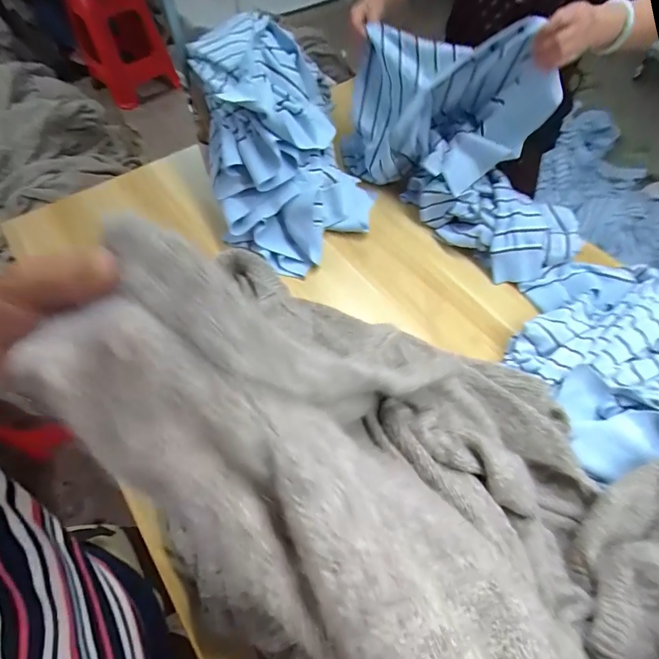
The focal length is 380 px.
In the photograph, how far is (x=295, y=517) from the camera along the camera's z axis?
0.509ft

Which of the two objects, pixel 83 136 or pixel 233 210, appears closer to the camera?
pixel 233 210

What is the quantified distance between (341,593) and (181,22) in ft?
8.781

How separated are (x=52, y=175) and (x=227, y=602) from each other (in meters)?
1.831

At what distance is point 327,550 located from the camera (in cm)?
15.8

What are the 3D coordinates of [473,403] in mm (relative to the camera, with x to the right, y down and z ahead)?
(209, 108, 557)

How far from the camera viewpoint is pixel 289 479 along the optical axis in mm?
158

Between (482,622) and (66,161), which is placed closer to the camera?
(482,622)

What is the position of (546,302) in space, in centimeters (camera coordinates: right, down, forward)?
(43.2, -5.4, 75.9)

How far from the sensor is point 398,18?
86.0 centimetres

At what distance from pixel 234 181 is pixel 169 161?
310mm

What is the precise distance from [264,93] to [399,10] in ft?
1.330

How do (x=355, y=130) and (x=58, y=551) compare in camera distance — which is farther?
(x=355, y=130)

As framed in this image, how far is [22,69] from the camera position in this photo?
6.007 feet

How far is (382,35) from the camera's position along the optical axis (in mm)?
714

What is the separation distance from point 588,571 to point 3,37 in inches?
114.00

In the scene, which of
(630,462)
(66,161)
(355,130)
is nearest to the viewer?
(630,462)

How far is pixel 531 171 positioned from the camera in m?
0.982

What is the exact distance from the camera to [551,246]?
0.719 m

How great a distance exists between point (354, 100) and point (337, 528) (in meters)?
0.921

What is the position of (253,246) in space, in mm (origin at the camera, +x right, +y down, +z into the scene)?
(-156, -170, 783)

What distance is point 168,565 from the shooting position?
20.91 inches

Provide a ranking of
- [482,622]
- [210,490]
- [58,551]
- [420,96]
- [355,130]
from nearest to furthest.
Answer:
[210,490] → [482,622] → [58,551] → [420,96] → [355,130]
